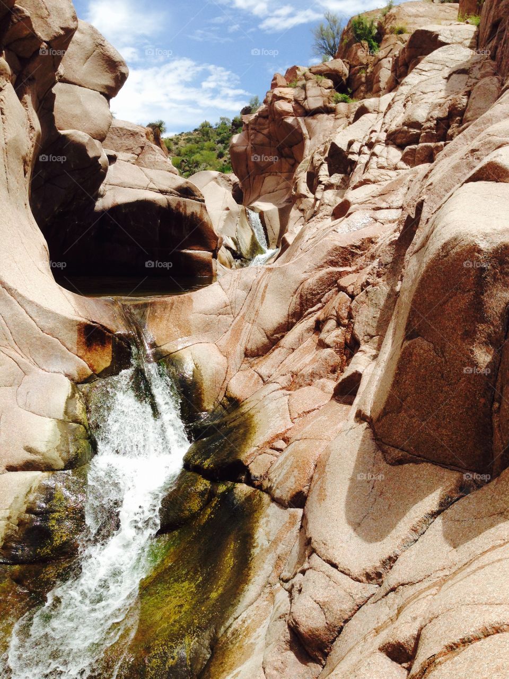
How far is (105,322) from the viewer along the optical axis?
9.49 metres

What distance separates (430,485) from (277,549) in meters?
1.96

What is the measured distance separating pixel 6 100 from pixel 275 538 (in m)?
8.79

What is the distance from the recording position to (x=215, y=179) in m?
27.1

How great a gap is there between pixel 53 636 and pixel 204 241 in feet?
48.7

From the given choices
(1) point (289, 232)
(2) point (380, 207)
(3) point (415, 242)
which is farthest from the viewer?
(1) point (289, 232)

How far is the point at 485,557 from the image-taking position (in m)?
3.19

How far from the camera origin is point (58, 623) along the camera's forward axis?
5625mm

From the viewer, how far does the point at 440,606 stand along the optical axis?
3031 millimetres

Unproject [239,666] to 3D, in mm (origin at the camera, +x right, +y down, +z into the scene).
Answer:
(-129, 2901, 4492)

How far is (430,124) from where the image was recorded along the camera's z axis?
12.2 metres

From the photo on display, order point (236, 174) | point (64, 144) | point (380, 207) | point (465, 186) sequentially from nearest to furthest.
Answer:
point (465, 186)
point (380, 207)
point (64, 144)
point (236, 174)

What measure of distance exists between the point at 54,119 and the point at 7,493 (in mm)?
9628

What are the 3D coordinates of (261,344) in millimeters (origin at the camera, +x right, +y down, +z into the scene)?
(136, 85, 9602)

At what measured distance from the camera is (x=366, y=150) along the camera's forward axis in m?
14.3

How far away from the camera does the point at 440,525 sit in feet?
13.2

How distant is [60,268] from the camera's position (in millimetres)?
17344

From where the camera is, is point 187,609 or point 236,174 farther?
point 236,174

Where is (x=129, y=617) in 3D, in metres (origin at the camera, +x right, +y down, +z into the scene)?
(-1.38, 3.08, 5.61)

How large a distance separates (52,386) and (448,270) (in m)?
6.05

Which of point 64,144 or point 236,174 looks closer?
point 64,144

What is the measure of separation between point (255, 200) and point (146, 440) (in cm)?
2263

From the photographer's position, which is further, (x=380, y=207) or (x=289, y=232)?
(x=289, y=232)
